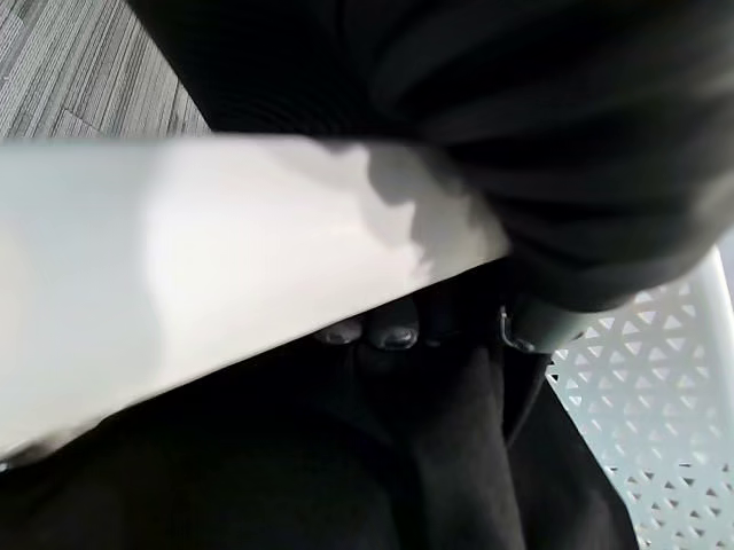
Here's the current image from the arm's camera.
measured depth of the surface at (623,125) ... 46 millimetres.
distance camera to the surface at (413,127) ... 64 millimetres.
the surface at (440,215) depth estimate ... 73 millimetres.
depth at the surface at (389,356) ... 101 millimetres.
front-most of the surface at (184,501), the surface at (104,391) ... The surface at (104,391).
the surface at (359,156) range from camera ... 63 millimetres.
